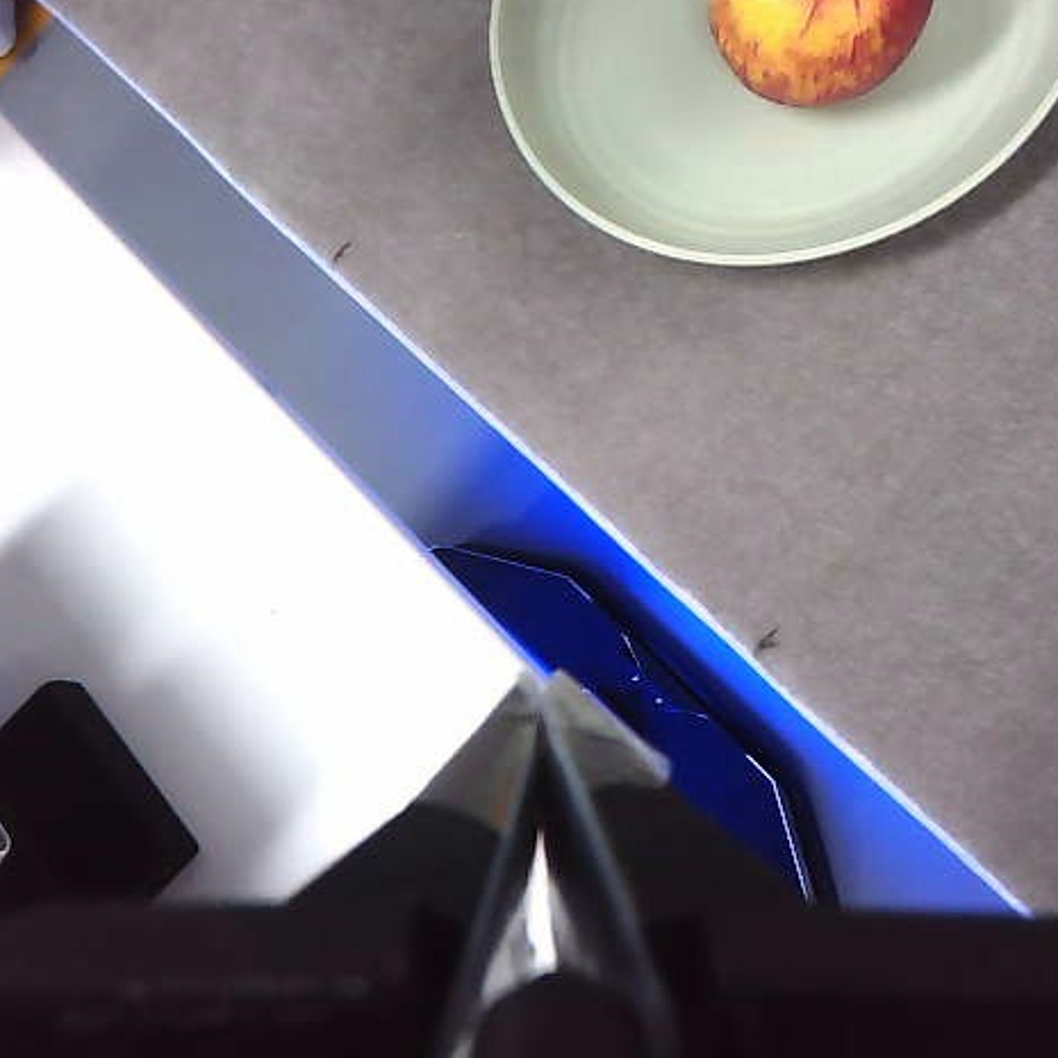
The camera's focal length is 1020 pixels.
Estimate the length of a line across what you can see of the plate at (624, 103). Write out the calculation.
Actual size ≈ 17.4 cm
Edge pixels: (506, 116), (1043, 116)
Size in the image = 1043 − 506 = 537 px
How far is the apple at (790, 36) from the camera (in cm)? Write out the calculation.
Actual size ≈ 6.2 cm
Edge pixels: (715, 36), (918, 36)
Size in the image = 918 − 715 = 203 px
Distance = focal length × actual size / size in the image = 1020 × 6.2 / 203 = 31.2 cm
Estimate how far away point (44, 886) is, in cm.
35.0
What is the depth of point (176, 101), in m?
0.43
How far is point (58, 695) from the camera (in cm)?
38.5
